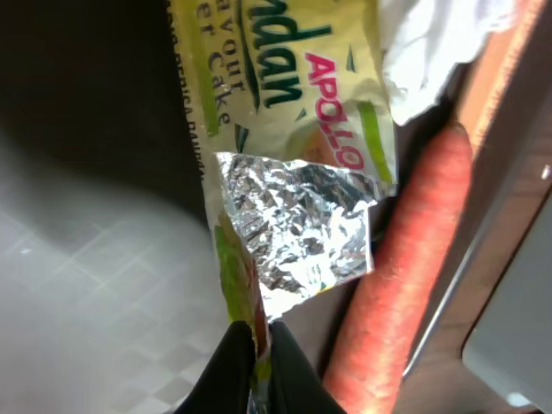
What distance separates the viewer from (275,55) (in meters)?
0.081

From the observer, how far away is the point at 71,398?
0.125 metres

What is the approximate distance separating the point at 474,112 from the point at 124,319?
0.432ft

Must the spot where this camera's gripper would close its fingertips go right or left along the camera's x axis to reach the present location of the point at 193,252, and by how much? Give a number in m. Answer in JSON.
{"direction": "left", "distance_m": 0.020}

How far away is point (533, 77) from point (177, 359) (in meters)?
0.163

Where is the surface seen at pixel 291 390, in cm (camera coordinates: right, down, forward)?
(0.2, 3.0, 6.0)

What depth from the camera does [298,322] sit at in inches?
5.86

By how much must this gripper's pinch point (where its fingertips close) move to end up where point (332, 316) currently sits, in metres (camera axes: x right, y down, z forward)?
(0.029, 0.012, 0.060)

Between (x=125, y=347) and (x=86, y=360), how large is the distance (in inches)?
0.50

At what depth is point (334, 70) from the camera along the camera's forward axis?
0.281ft

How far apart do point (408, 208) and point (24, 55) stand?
0.386 feet

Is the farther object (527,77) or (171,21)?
(527,77)

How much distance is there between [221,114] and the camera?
0.084 m

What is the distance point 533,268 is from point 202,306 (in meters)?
0.168

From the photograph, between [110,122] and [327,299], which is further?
[327,299]

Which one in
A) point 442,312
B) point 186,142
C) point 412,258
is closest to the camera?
point 186,142

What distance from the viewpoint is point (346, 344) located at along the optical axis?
15.3 centimetres

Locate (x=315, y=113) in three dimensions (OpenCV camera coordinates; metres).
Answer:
(0.009, -0.022, 0.087)

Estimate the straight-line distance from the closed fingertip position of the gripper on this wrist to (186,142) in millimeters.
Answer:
54

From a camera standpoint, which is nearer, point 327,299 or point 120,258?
point 120,258

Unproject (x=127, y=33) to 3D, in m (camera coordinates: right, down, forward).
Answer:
(-0.033, -0.038, 0.081)

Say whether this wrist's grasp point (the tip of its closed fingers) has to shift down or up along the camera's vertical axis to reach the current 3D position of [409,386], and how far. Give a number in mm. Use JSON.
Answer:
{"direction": "down", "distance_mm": 72}

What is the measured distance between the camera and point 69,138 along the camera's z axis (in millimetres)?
86

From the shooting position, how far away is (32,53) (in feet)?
0.248

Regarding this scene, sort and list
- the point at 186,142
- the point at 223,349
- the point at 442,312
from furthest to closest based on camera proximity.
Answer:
1. the point at 442,312
2. the point at 186,142
3. the point at 223,349

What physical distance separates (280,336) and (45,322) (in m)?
0.074

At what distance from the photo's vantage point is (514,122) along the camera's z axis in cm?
14.4
